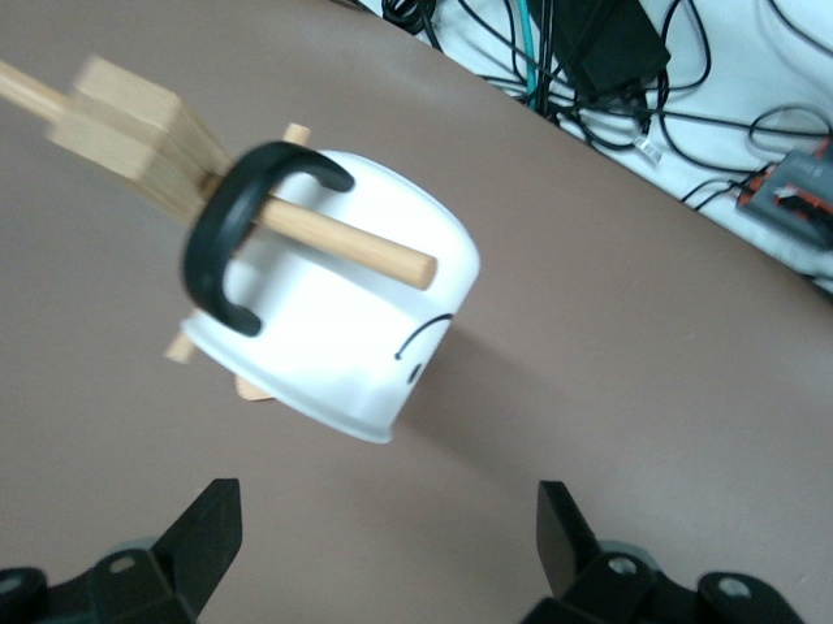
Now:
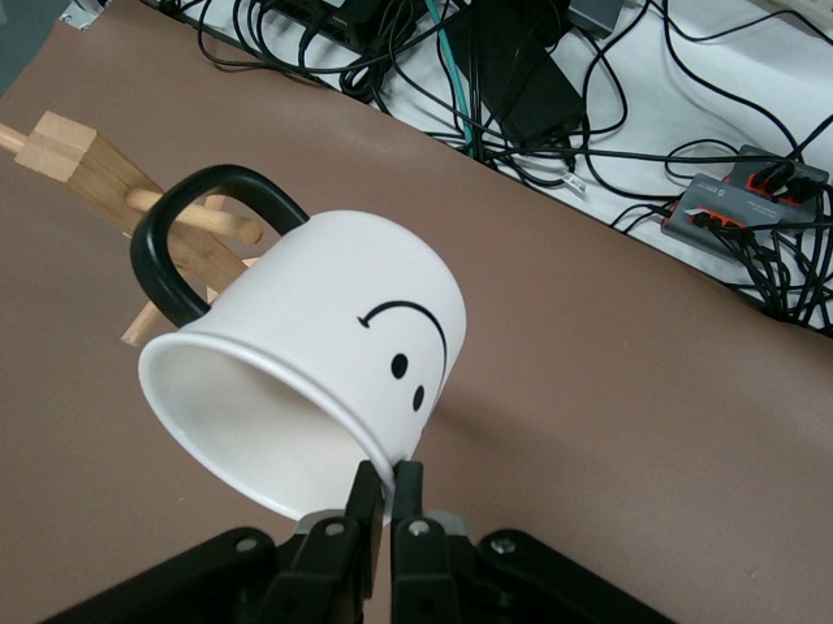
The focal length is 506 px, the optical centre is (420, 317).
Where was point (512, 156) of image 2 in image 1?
[579, 112]
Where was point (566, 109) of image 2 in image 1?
[647, 60]
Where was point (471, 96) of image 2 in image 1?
[542, 36]
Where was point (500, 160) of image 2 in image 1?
[564, 115]
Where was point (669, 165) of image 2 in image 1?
[754, 134]
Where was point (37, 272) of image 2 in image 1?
[13, 220]
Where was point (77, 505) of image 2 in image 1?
[80, 493]
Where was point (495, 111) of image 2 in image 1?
[566, 55]
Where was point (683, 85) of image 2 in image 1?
[774, 34]
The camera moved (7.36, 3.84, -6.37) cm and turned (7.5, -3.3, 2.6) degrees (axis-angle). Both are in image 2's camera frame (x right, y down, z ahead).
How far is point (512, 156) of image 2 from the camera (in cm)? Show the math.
In image 1: (579, 112)
Lens distortion: small
Corrected for the turn = (579, 112) rotated by (-7.5, 3.3, -2.6) degrees = (596, 175)
Shift in x = 596 - 512 = 84 px
Pixels from centre = 596 - 420 = 176 px
Depth = (focal length · move right - pixels from centre · move ahead) / shift = (506 · 7.36 - 176 · (-6.37)) / 84 = (3724.16 - (-1121.12)) / 84 = 4845.28 / 84 = 57.7 cm
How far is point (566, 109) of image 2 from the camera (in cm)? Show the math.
In image 1: (647, 60)
Lens distortion: small
Corrected for the turn = (647, 60) rotated by (-7.5, 3.3, -2.6) degrees = (659, 123)
Shift in x = 659 - 566 = 93 px
Pixels from centre = 659 - 420 = 239 px
Depth = (focal length · move right - pixels from centre · move ahead) / shift = (506 · 7.36 - 239 · (-6.37)) / 93 = (3724.16 - (-1522.43)) / 93 = 5246.59 / 93 = 56.4 cm
